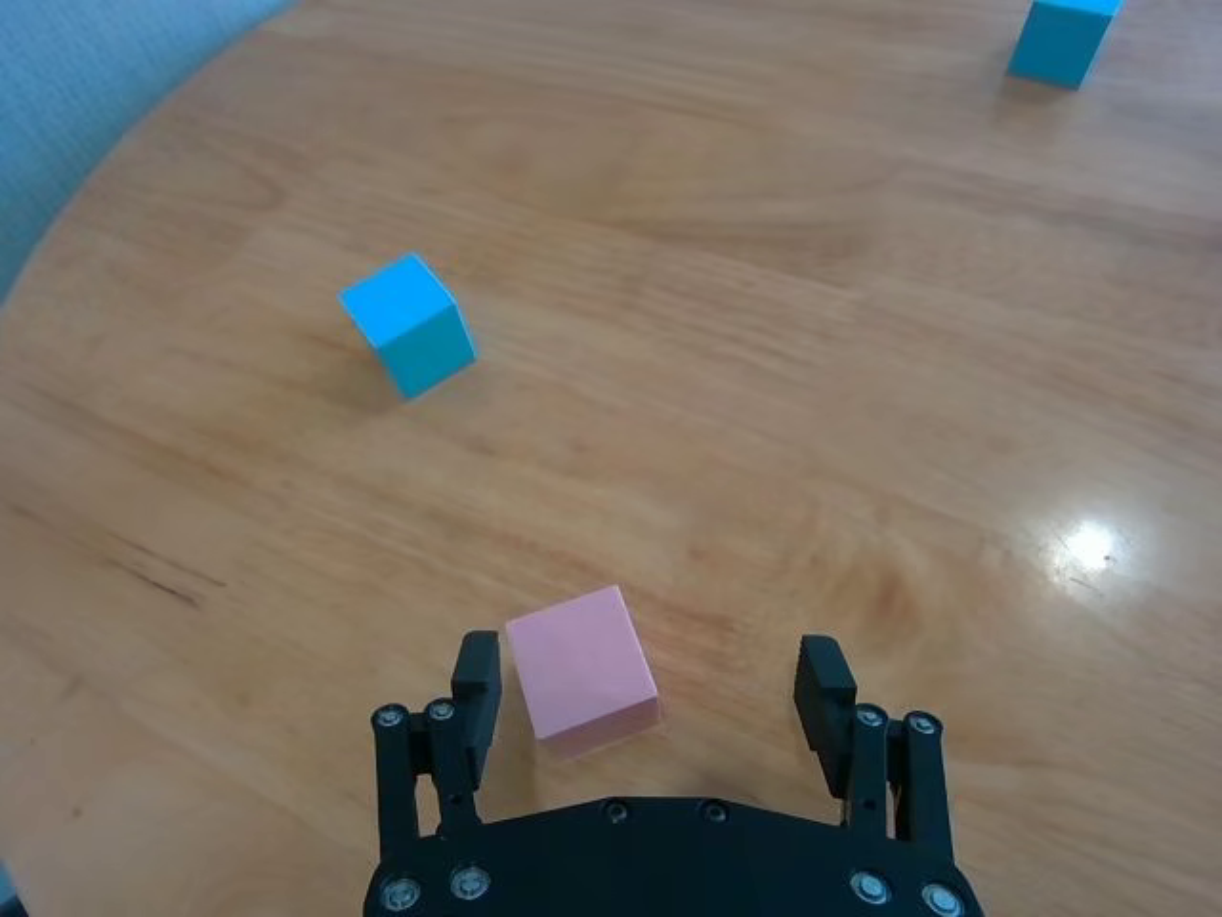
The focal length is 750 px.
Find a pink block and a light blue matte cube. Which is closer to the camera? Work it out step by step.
Pink block: at (583, 669), depth: about 17.8 cm
Light blue matte cube: at (401, 306), depth: about 24.5 cm
Depths: 17.8 < 24.5
Answer: pink block
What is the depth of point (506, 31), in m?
0.38
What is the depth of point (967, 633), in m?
0.20
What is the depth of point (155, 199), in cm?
33.7
